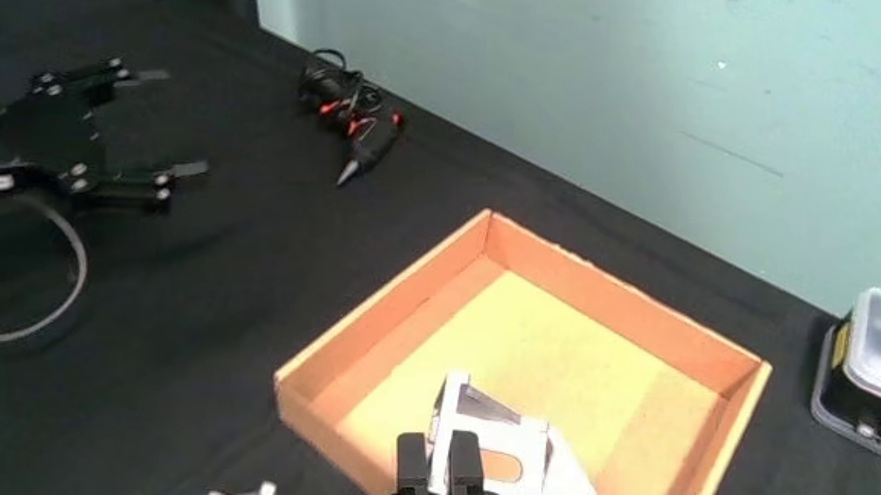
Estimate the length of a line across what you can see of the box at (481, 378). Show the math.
Actual span ~ 20.4 cm
Endpoints: (350, 313), (712, 494)
Span in pixels = sqrt((712 - 350)**2 + (494 - 313)**2) = 405 px
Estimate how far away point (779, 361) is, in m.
0.40
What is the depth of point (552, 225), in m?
0.49
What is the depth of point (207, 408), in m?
0.34
